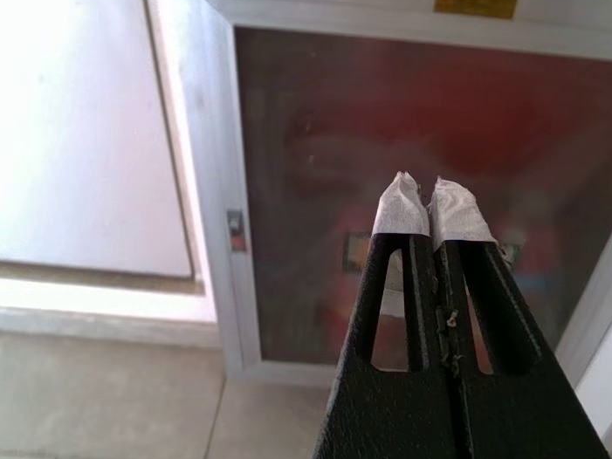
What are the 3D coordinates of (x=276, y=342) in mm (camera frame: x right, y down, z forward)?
(-51, 214, 1091)

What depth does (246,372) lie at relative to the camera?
1.154 metres

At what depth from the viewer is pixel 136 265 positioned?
1326mm

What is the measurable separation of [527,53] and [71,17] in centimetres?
71.3

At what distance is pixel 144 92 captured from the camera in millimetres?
1021

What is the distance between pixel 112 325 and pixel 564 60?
1168 millimetres

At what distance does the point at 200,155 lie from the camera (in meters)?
0.818

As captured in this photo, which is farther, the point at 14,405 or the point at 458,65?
the point at 14,405

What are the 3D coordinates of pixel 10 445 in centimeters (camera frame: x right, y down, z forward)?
(-60.4, 44.8, 126.4)

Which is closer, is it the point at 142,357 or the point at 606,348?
the point at 606,348

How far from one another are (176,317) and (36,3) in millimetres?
723

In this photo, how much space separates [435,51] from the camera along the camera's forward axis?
0.658 metres

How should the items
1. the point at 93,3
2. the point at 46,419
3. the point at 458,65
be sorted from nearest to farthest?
the point at 458,65 < the point at 93,3 < the point at 46,419

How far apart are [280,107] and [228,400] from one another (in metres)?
0.814

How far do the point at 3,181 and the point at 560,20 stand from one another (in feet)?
3.536

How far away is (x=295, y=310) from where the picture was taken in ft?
3.350

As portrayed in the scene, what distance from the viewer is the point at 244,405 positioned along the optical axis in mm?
1317

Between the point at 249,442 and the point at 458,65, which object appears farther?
the point at 249,442

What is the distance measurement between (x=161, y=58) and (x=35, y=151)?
34.6 cm

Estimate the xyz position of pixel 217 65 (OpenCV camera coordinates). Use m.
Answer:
(-0.106, -0.203, 0.718)

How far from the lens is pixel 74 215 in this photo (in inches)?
48.89

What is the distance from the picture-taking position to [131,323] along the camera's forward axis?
1.404 m

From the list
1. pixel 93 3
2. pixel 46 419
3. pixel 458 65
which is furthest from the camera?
pixel 46 419
